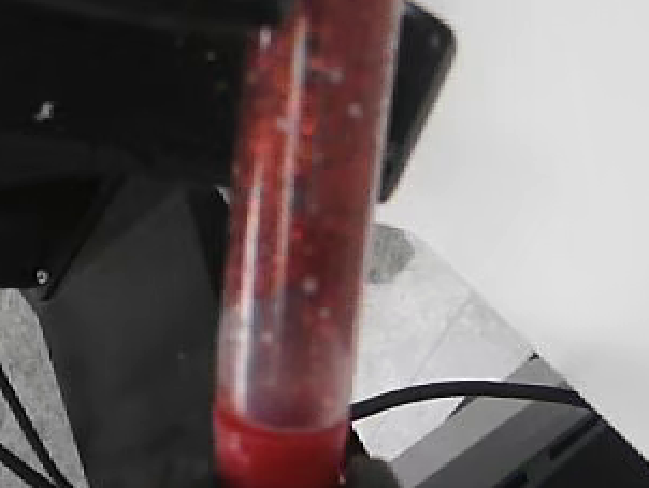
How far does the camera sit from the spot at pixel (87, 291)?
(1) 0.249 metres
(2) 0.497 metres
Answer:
2
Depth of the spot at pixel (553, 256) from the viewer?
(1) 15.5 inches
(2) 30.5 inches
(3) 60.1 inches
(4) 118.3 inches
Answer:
1
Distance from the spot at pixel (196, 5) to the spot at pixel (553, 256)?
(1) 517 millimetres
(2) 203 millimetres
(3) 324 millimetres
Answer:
3
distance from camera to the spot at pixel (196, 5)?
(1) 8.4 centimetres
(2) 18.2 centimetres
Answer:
1
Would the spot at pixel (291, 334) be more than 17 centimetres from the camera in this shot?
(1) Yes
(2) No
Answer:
2
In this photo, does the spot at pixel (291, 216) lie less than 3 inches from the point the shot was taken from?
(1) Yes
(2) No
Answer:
2
